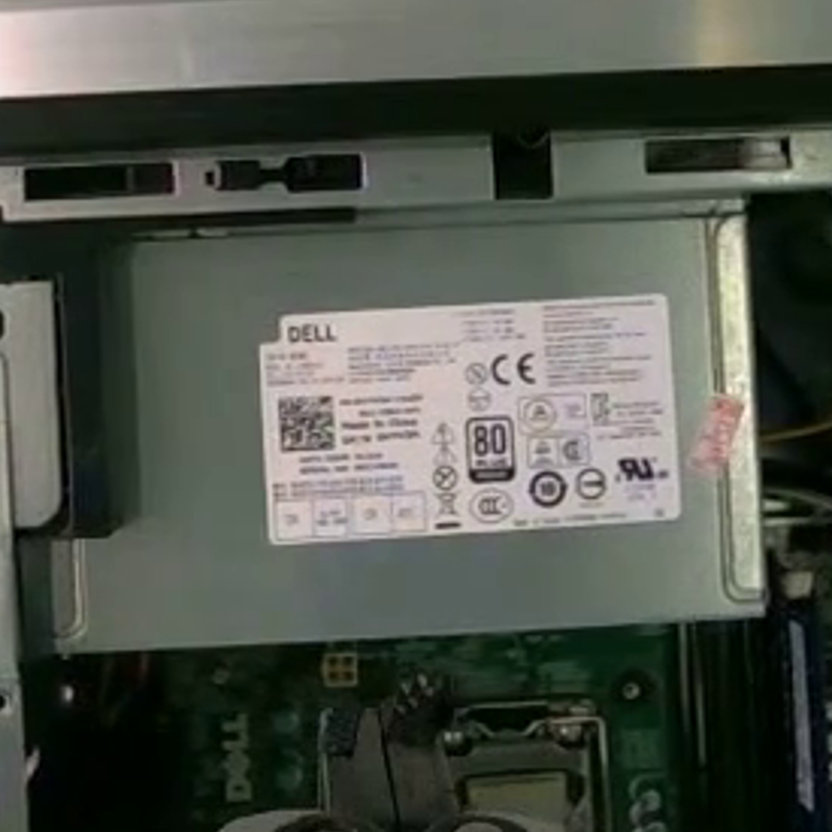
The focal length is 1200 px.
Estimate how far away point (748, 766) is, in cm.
35.5
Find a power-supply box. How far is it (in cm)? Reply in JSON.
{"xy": [403, 455], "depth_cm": 22.2}
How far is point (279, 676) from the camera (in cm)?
35.8
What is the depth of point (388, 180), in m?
0.21
